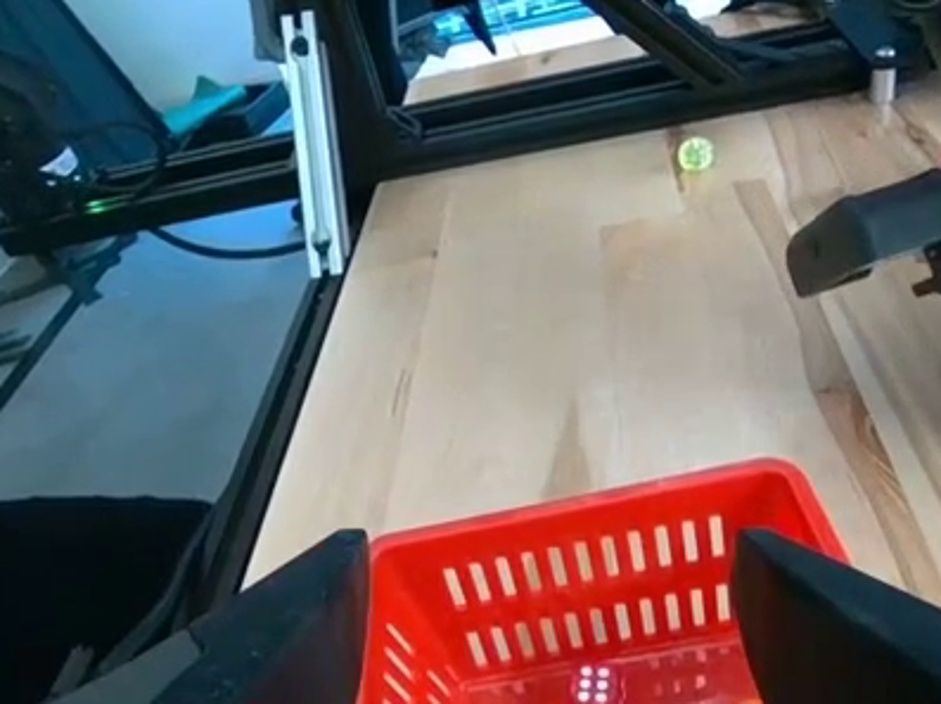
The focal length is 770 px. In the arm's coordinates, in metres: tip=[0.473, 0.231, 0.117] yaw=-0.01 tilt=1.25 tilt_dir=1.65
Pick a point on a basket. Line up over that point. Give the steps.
Basket: at (593, 567)
Going straight down, the gripper lands: below the image
Gap right in the image ≈ -0.004 m
Gap up in the image ≈ 0.062 m
Image right, in the arm's axes = (cos(yaw), sin(yaw)) = (cos(-0.01), sin(-0.01)) = (1.000, -0.010)
Image up, in the arm's axes = (-sin(yaw), cos(yaw)) = (0.010, 1.000)
Move = gap right × image right + gap up × image up = -0.004 × (1.000, -0.010) + 0.062 × (0.010, 1.000) = (-0.003, 0.062) m
Goal = tip + move = (0.473, 0.231) + (-0.003, 0.062) = (0.470, 0.293) m
Distance to move = √((-0.003)² + 0.062²) = 0.062 m
Lined up before moving (within 0.02 m)? 0.062 ≥ 0.02, so no
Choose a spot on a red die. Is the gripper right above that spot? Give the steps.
Red die: at (598, 695)
Going straight down, the gripper lands: below the image
Gap right in the image ≈ -0.009 m
Gap up in the image ≈ 0.039 m
Image right, in the arm's axes = (cos(yaw), sin(yaw)) = (cos(-0.01), sin(-0.01)) = (1.000, -0.010)
Image up, in the arm's axes = (-sin(yaw), cos(yaw)) = (0.010, 1.000)
Move = gap right × image right + gap up × image up = -0.009 × (1.000, -0.010) + 0.039 × (0.010, 1.000) = (-0.009, 0.039) m
Goal = tip + move = (0.473, 0.231) + (-0.009, 0.039) = (0.464, 0.270) m
Distance to move = √((-0.009)² + 0.039²) = 0.040 m
Lined up (within 0.02 m)? 0.040 ≥ 0.02, so no
